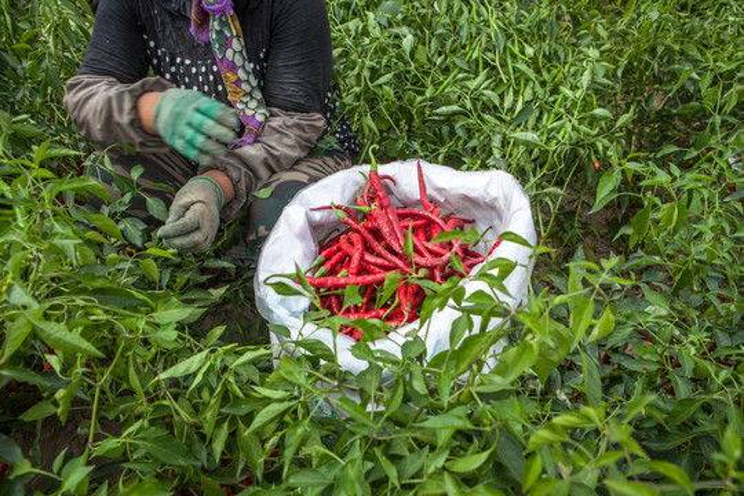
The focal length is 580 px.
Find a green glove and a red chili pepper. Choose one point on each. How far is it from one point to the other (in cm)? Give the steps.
Green glove: at (194, 124), depth ≈ 106.0 cm
Red chili pepper: at (347, 280), depth ≈ 105.8 cm
Difference across the image ≈ 40.0 cm
Depth difference = 106.0 - 105.8 = 0.2 cm
Distance = √(difference across the image² + depth difference²) = √(40.0² + 0.2²) = 40.0 cm
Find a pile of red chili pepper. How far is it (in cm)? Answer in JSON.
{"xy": [387, 255], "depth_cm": 111.1}
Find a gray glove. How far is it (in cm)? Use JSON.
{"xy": [193, 215], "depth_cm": 104.8}
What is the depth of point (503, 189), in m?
1.121
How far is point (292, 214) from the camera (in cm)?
111.1
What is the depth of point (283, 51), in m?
1.193
